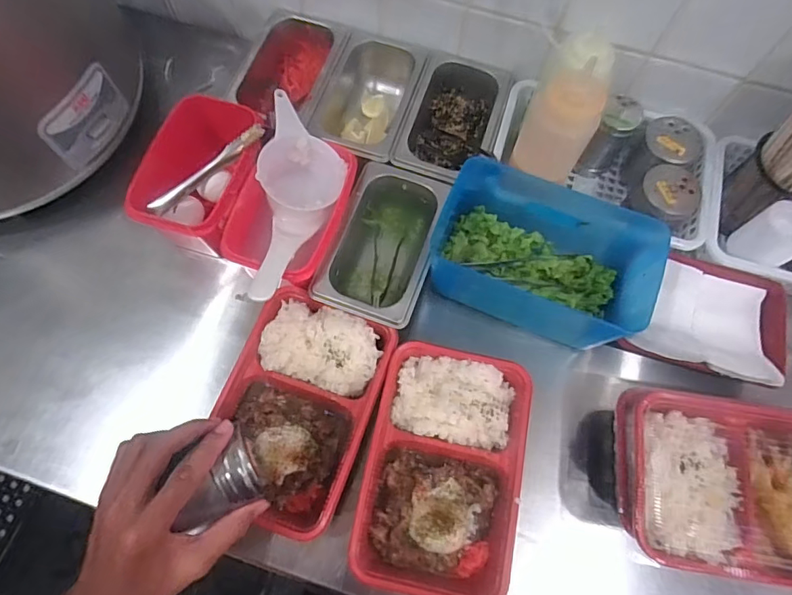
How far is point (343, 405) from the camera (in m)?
0.471
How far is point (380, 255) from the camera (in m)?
0.508
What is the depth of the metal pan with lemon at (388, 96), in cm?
61.3
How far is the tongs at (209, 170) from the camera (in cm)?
51.5
